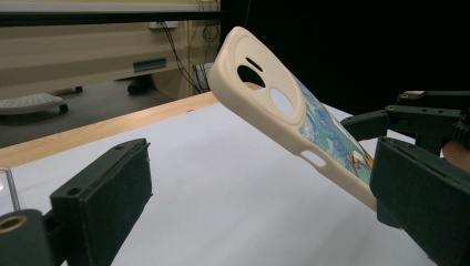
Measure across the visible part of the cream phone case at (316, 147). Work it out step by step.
Actual size ≈ 12.6 cm
Edges: (219, 50), (375, 206)
Apparent size = sqrt((375 - 219)^2 + (206 - 50)^2) = 221 px
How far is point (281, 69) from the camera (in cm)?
15.8
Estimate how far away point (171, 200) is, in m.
0.290
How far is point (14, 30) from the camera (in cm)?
99.9
